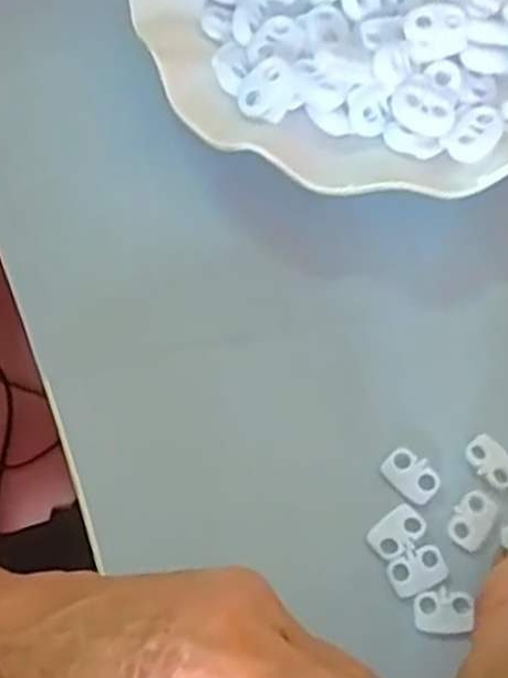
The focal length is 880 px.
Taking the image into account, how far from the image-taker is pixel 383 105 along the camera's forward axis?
0.31 m

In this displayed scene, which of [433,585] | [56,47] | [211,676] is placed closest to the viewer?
[211,676]

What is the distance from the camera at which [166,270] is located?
0.30 meters

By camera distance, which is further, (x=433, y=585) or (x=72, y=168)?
(x=72, y=168)

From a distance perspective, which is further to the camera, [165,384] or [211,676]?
[165,384]

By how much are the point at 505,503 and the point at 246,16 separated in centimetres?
19.2

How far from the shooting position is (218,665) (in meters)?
0.19

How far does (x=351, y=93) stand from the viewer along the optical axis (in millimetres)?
311

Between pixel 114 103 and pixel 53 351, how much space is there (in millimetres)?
91

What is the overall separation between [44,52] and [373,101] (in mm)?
122

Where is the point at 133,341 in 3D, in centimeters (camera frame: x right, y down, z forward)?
(-4.1, 0.1, 29.6)

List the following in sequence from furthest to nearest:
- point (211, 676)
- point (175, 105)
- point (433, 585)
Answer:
1. point (175, 105)
2. point (433, 585)
3. point (211, 676)

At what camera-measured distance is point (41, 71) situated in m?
0.33

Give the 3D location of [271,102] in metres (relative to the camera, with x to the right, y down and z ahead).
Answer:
(0.006, -0.080, 0.308)

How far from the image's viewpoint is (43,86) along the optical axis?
327 millimetres

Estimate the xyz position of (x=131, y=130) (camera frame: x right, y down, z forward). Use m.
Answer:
(-0.042, -0.071, 0.306)

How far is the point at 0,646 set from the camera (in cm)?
20.2

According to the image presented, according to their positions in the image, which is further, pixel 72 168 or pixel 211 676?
pixel 72 168

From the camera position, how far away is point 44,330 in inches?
11.55

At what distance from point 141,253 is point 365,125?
0.09m

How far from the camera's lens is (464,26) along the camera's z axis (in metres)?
0.31

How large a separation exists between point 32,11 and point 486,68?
16.9 centimetres

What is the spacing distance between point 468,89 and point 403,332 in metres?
0.09
